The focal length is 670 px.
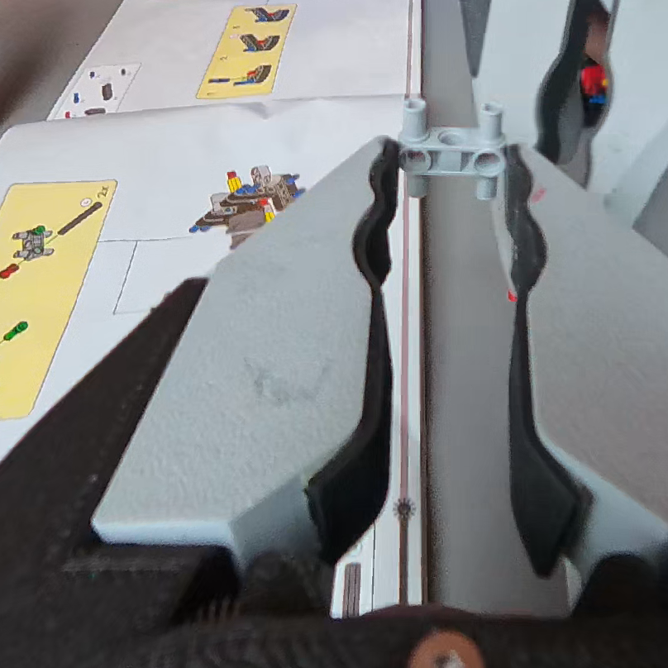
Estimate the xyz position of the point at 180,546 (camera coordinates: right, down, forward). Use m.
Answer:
(-0.013, 0.019, 0.071)

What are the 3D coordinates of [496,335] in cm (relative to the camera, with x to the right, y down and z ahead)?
(5.8, -0.1, 23.5)

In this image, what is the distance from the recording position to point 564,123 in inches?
7.82

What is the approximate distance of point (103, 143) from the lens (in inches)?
12.51

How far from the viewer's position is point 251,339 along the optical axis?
89 mm

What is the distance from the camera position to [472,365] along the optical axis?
0.230 meters

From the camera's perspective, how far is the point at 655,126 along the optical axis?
5.92 inches

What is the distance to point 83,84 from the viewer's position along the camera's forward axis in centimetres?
37.3

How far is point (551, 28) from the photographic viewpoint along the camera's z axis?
0.540ft

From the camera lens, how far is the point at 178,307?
0.095 m

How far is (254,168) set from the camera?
299mm
